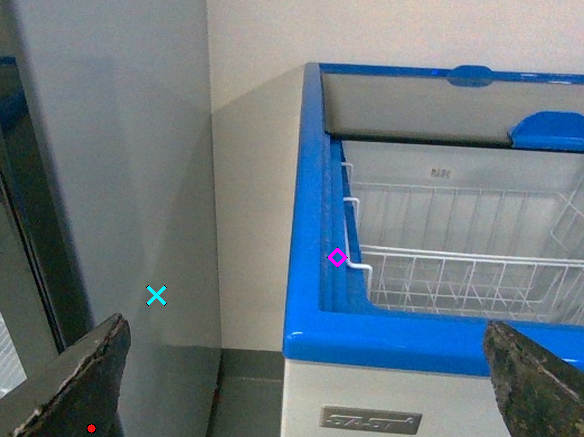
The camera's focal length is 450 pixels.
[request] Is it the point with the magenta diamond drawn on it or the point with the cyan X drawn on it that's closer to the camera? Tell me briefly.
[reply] The point with the magenta diamond drawn on it is closer to the camera.
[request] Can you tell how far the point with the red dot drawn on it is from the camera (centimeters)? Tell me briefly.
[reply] About 7.9 centimeters.
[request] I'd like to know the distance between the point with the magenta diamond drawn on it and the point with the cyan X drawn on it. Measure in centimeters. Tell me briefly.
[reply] It comes to 25.5 centimeters.
